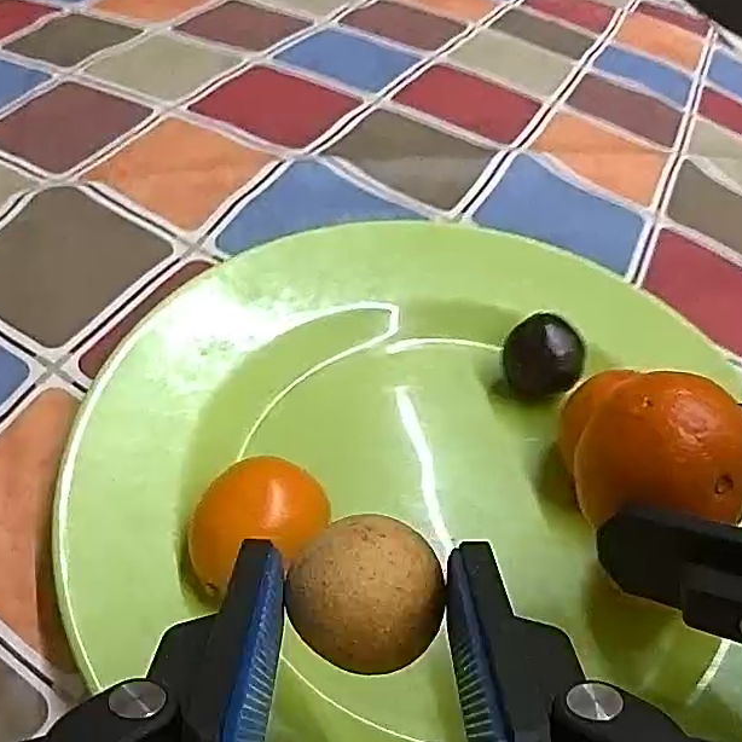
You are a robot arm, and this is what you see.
The dark purple fruit at (543, 357) is fixed in place; which horizontal direction should the tan round fruit at (369, 586) be shifted to reach it? right
Quick one: in the image, is the dark purple fruit at (543, 357) right of the green plate at (342, 352) or left of it? right
Up or down in the image: which way must the tan round fruit at (369, 586) move to reach the green plate at (342, 352)? up
Relative to the photo, should the tan round fruit at (369, 586) be pushed down or up so it arrives at the dark purple fruit at (543, 357)? up
In the robot's view, is the dark purple fruit at (543, 357) narrower than 62 millimetres? Return a boolean. true
What is the depth of the dark purple fruit at (543, 357) relative to the tan round fruit at (369, 586), as seen from the camera: closer or farther? farther
